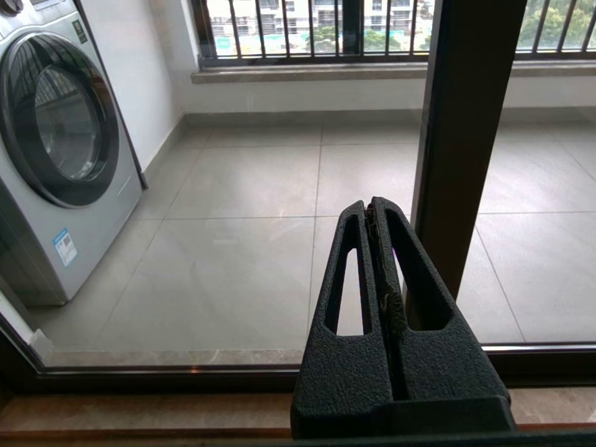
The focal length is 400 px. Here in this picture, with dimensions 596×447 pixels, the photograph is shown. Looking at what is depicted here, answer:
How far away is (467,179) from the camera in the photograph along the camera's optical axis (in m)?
0.632

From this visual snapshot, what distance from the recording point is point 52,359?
45.73 inches

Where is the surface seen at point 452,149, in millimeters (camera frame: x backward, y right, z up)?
(-598, 238, 114)

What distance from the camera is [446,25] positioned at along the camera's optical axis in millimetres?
497

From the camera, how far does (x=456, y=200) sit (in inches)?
25.74

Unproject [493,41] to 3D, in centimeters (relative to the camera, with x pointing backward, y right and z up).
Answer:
(-50.9, 26.0, 24.3)

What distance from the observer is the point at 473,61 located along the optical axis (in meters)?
0.521

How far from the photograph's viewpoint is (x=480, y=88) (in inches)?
21.45

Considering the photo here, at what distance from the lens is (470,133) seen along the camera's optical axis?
1.915 feet

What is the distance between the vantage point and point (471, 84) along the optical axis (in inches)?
21.22

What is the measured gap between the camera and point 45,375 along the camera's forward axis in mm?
1104
